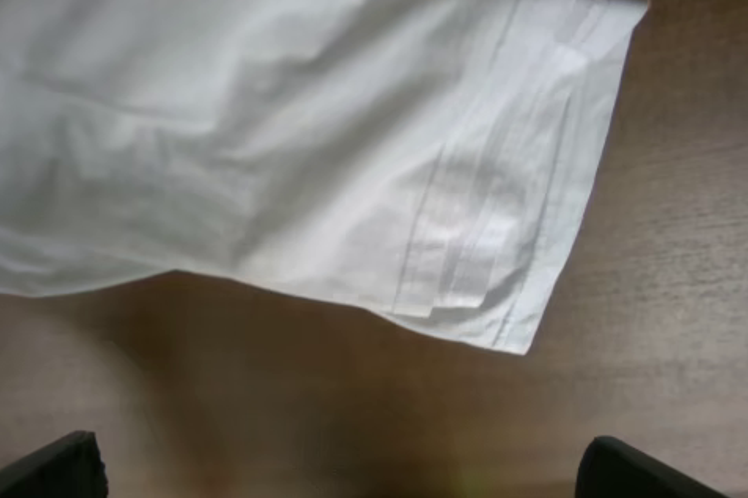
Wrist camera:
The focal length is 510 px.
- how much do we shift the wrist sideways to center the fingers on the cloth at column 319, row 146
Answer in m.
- For the cloth at column 319, row 146: 0.012 metres to the left.
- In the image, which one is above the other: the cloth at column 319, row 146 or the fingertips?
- In the image, the cloth at column 319, row 146 is above the fingertips.
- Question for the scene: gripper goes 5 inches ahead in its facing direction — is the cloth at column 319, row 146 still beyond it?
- yes
